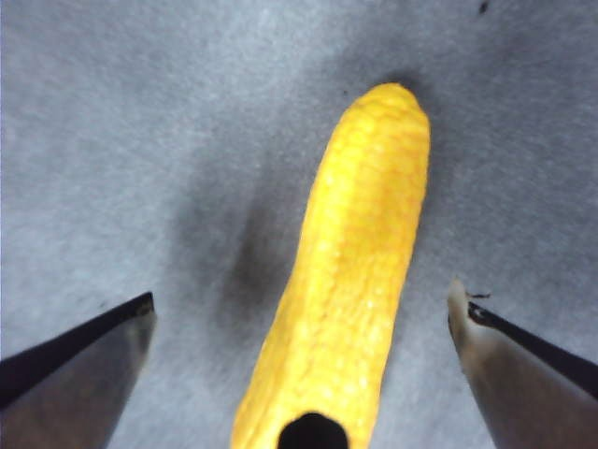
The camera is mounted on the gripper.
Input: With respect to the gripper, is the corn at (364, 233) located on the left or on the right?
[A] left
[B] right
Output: B
